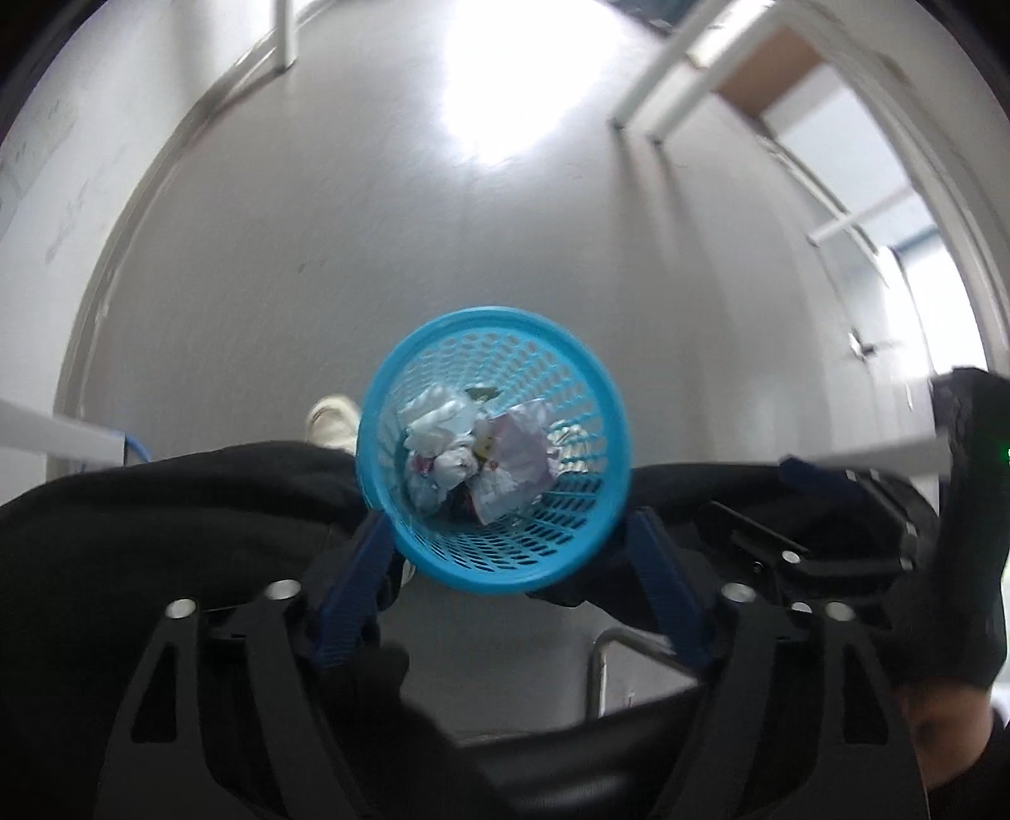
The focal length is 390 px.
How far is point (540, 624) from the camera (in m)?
0.574
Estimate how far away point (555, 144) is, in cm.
80.1
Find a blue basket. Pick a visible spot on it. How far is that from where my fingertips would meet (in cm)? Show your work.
Where the fingertips would meet: pixel (509, 518), depth ≈ 13.1 cm
Blue basket: pixel (513, 351), depth ≈ 42.9 cm
Forward = object depth - fingertip depth = 42.9 - 13.1 = 29.8 cm
Right of the fingertips ≈ 0.4 cm
Down from the fingertips ≈ -10.8 cm
Straight-line distance = √(forward² + right² + down²) = √(29.8² + 0.4² + (-10.8)²) = 31.7 cm
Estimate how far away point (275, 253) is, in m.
0.541
